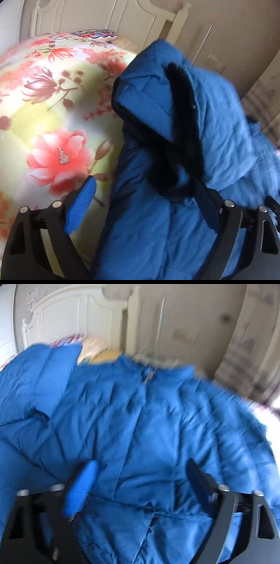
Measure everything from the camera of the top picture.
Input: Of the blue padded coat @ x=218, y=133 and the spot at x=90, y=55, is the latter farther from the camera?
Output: yes
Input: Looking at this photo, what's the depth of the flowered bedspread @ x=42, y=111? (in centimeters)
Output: 12.5 cm
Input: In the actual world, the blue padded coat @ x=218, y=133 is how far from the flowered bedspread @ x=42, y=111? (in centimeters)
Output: 19.1 cm
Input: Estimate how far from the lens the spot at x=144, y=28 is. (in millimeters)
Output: 698 mm
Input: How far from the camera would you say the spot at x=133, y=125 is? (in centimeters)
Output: 12.5 cm
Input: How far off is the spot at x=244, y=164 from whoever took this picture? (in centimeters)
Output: 11.1 cm
